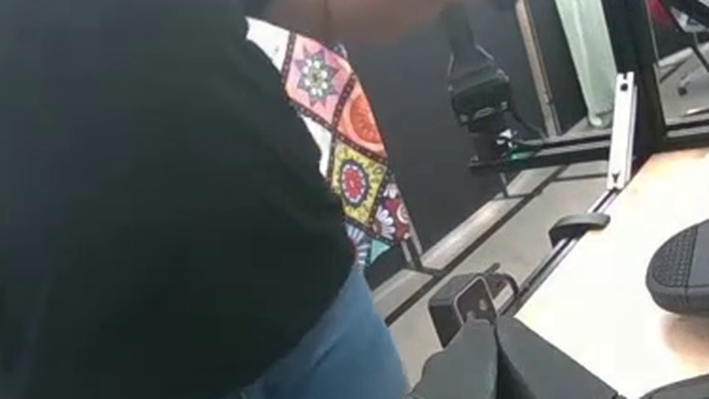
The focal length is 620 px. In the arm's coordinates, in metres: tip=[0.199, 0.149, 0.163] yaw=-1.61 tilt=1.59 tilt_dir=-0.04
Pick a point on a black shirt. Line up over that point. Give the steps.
Black shirt: at (65, 123)
Spot straight below the gripper: below the picture
Error right in the picture ≈ -0.244 m
Error up in the picture ≈ 0.298 m
Picture right, in the arm's axes = (cos(yaw), sin(yaw)) = (cos(-1.61), sin(-1.61)) = (-0.039, -0.999)
Picture up, in the arm's axes = (-sin(yaw), cos(yaw)) = (0.999, -0.039)
Move = error right * picture right + error up * picture up = -0.244 * (-0.039, -0.999) + 0.298 * (0.999, -0.039) = (0.307, 0.232) m
Goal = tip + move = (0.199, 0.149) + (0.307, 0.232) = (0.506, 0.381) m
Length of the move = sqrt(0.307^2 + 0.232^2) = 0.385 m
Lined up before the move (within 0.02 m)? 0.385 >= 0.02, so no
